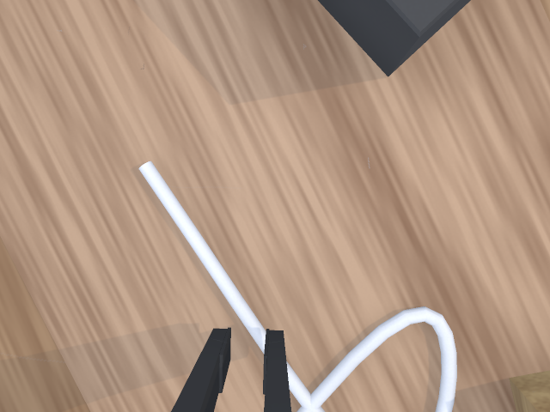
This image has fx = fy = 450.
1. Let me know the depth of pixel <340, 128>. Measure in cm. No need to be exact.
17 cm
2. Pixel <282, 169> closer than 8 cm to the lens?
Nope
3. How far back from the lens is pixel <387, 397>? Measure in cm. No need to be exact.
18 cm
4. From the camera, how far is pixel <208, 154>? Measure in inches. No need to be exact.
7 in
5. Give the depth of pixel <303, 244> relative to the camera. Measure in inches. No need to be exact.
7 in
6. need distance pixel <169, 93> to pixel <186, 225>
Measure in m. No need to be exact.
0.05 m
